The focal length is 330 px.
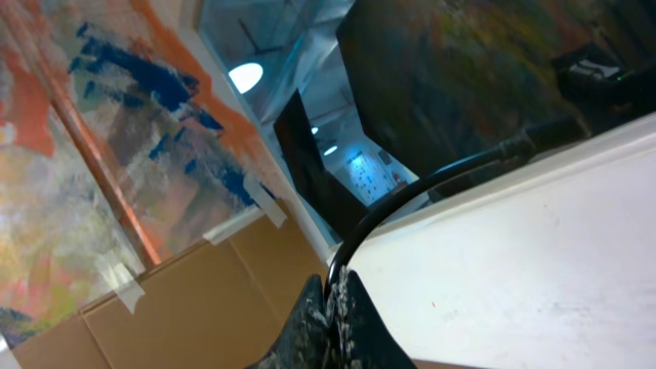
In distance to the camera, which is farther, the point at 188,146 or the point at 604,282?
the point at 188,146

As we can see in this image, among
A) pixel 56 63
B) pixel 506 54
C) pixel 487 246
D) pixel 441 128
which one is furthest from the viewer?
pixel 506 54

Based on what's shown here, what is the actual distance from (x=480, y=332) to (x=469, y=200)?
1.028ft

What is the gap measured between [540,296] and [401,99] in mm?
1174

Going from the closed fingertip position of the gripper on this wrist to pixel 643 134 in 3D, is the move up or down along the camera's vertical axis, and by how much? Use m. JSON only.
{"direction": "up", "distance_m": 0.093}

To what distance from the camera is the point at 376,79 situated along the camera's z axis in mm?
1579

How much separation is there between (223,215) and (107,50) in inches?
25.73

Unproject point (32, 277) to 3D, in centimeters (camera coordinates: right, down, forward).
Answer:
(-68.1, 22.0, 76.7)

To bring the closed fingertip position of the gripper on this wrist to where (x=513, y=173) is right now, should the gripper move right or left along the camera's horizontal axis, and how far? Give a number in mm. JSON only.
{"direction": "right", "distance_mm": 318}

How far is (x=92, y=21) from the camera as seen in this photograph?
106.9cm

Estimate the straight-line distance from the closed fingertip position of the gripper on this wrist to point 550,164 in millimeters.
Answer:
530

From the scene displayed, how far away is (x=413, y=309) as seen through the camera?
0.86 m

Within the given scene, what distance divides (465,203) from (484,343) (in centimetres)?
33.4

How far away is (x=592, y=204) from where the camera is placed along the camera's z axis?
46.0 cm

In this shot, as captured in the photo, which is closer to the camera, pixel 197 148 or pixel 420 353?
pixel 420 353

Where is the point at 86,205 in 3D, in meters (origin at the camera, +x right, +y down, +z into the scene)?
(-0.628, 0.060, 0.869)

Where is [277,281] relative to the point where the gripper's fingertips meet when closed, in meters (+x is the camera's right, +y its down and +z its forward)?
(-0.144, 0.264, 0.914)

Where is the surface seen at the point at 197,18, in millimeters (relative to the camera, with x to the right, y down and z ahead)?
(-457, -587, 1182)

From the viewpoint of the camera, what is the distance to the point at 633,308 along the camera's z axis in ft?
1.54

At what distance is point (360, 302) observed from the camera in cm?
7.3

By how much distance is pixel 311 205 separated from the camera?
45.28 inches

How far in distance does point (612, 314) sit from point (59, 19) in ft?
5.05

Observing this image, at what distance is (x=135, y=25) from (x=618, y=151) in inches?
52.65

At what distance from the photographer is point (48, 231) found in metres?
0.81

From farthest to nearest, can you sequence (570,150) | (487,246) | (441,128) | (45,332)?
1. (441,128)
2. (45,332)
3. (487,246)
4. (570,150)

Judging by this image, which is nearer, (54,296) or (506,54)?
(54,296)

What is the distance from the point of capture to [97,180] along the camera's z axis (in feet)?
2.96
